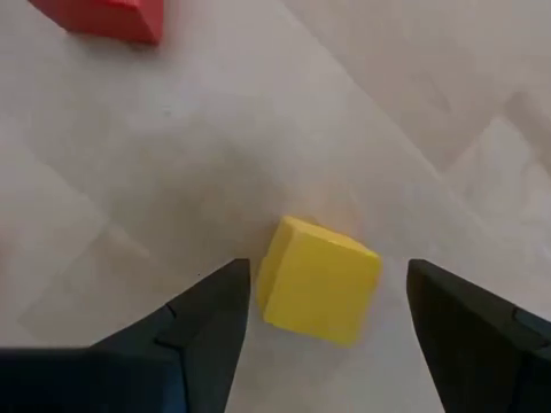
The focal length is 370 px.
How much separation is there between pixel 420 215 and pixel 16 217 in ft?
0.470

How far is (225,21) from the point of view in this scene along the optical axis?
0.414 feet

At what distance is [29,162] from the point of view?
12.5cm

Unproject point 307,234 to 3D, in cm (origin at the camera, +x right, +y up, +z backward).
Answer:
(0.9, -0.8, -10.8)

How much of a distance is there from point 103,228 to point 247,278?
63 millimetres

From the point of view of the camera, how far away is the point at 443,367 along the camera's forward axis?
82 mm

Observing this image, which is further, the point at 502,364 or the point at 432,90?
the point at 432,90

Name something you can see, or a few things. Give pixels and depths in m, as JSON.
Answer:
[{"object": "yellow cube", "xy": [317, 281], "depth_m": 0.110}]

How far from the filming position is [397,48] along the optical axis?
5.26 inches

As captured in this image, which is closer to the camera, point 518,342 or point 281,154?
point 518,342

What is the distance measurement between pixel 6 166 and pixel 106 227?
0.036m

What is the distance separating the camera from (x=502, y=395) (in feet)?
0.204

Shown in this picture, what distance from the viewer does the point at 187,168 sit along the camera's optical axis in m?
0.131

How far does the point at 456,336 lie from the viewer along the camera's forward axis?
0.076 meters

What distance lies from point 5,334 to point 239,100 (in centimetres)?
11.4

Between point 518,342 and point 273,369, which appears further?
point 273,369

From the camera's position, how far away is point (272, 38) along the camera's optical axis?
129 millimetres

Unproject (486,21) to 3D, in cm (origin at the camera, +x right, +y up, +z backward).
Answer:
(8.0, 7.0, -13.6)
